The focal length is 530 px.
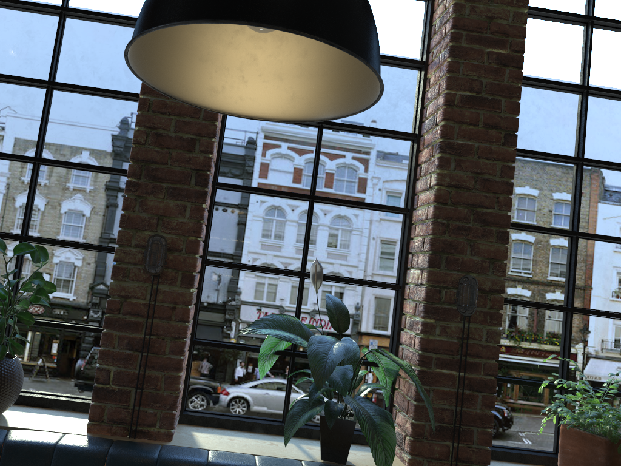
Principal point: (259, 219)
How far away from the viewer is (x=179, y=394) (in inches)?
79.1

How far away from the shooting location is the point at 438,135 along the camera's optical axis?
2.18m

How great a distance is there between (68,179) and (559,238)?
222 cm

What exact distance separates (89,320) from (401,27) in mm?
1928

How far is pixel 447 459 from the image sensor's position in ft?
6.66

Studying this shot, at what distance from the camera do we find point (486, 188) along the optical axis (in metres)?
2.14

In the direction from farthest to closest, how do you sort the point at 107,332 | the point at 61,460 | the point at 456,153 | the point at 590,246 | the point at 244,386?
the point at 590,246 → the point at 244,386 → the point at 456,153 → the point at 107,332 → the point at 61,460

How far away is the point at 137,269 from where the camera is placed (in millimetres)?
2025

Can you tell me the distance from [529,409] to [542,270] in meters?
0.62

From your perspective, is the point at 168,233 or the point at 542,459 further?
the point at 542,459

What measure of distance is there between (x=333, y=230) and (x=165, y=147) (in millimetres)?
827

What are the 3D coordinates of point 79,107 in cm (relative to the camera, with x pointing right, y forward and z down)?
(-80, 236, -49)

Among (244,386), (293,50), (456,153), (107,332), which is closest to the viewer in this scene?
(293,50)

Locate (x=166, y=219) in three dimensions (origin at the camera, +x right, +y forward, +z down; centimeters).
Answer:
(-36, 205, 0)

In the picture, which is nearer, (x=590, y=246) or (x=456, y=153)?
(x=456, y=153)

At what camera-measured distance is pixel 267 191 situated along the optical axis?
7.69 feet

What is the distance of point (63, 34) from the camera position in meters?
2.39

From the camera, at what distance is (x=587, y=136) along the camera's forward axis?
2495 millimetres

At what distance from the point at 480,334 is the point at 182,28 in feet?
5.27

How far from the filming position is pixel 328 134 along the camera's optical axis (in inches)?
95.3

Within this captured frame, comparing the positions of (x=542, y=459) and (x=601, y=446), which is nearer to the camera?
(x=601, y=446)

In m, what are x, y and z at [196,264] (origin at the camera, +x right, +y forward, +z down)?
(-0.24, 2.05, 0.17)

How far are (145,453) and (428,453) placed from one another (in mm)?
1055
